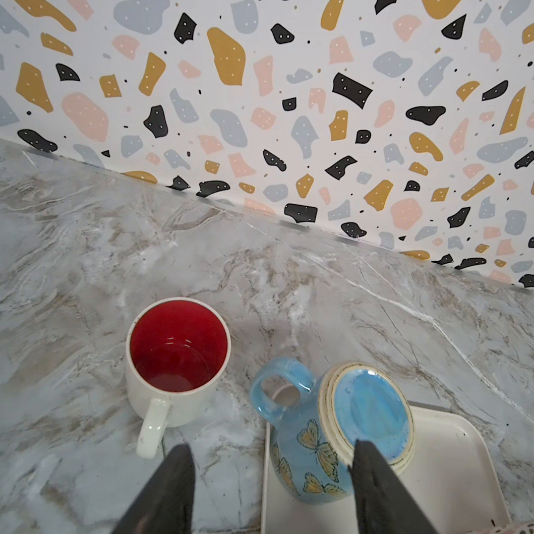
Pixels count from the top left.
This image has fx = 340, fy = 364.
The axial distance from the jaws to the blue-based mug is 12 cm.
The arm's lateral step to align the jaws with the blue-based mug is 6 cm to the right.
